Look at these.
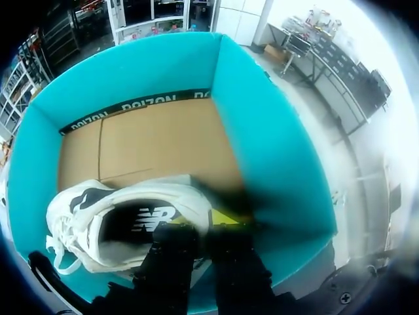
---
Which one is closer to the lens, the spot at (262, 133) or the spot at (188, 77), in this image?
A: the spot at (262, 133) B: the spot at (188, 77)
A
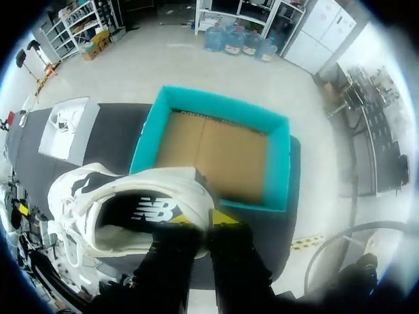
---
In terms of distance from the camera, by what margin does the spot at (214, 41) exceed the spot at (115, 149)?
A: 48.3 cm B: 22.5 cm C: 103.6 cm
C
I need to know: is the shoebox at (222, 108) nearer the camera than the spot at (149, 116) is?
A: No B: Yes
A
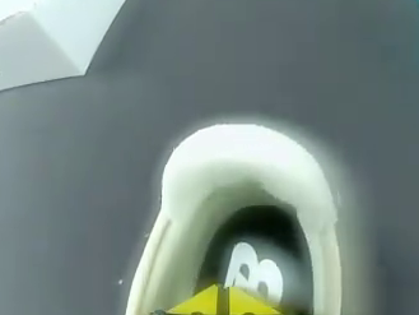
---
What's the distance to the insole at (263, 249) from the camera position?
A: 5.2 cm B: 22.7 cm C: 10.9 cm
C
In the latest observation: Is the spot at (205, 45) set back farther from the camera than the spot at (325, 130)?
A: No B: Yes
B
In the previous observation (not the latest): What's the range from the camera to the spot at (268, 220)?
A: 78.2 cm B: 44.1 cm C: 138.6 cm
B
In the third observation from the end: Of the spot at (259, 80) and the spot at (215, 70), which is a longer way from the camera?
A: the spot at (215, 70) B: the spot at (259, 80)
A
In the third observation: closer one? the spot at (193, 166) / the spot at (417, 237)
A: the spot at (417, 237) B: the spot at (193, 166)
B
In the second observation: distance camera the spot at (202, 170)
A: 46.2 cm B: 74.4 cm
A
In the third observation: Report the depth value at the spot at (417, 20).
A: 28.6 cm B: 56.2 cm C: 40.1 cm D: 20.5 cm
D
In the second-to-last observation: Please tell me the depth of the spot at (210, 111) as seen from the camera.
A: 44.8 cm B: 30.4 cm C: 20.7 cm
A
